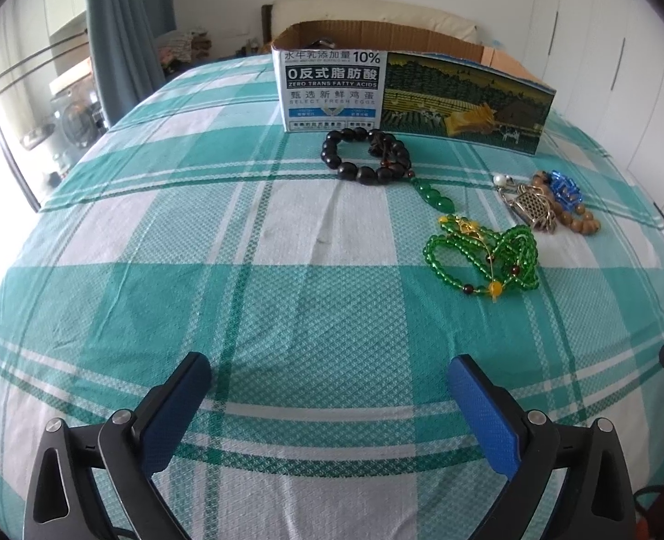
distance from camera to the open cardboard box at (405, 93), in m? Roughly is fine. 0.20
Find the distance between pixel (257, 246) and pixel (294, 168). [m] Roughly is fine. 0.08
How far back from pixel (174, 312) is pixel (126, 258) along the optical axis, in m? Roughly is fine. 0.02
